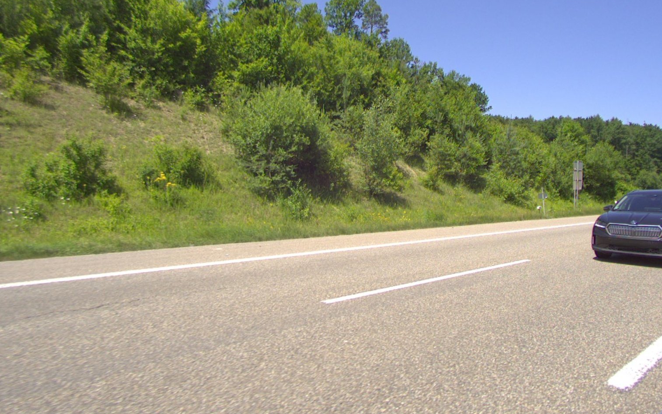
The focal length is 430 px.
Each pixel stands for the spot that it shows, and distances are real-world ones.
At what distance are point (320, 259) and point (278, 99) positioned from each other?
11713 mm

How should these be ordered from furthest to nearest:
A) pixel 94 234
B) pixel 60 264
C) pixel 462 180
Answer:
pixel 462 180
pixel 94 234
pixel 60 264

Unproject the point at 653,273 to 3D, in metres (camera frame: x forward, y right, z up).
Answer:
(8.01, 5.92, -1.17)

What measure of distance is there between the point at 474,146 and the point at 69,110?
2587cm

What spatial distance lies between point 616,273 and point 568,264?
1.00 metres

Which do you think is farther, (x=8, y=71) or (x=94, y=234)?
(x=8, y=71)

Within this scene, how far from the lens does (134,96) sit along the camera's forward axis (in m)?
22.1

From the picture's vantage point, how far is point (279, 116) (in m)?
20.4

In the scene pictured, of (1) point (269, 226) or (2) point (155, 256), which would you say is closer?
(2) point (155, 256)

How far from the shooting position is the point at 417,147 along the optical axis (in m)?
30.4

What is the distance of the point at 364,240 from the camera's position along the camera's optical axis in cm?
1320

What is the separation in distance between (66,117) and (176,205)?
6737 mm

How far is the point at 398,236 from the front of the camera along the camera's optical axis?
14.3 metres

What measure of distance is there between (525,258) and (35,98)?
1963 cm

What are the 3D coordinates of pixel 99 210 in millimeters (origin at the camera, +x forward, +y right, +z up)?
(14502, -7726, -100)

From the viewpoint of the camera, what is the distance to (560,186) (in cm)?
3734

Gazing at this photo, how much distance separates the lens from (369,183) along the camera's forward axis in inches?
947

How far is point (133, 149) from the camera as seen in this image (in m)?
17.9

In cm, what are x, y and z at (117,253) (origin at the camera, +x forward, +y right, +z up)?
(1019, -499, -104)

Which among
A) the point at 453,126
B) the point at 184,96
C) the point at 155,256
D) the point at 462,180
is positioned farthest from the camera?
the point at 453,126

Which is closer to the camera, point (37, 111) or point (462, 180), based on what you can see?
point (37, 111)

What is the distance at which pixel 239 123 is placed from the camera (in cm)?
2036

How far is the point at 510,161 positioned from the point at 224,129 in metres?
23.6
